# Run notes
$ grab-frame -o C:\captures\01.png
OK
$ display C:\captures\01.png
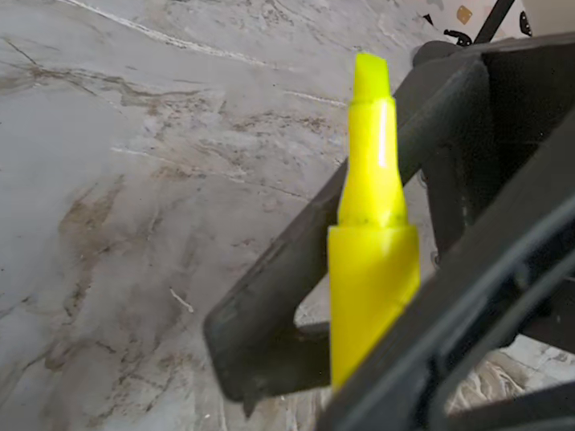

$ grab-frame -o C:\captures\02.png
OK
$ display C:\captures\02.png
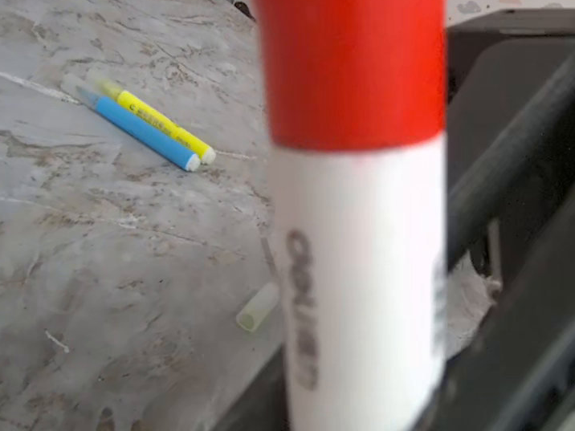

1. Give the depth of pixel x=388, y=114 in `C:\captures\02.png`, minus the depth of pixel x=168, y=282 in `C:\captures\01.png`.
-288 mm
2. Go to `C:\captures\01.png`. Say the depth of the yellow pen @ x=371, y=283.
~85 mm
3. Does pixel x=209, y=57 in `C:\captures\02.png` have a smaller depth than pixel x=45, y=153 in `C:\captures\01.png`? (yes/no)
No
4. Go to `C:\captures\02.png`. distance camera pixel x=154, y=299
~375 mm
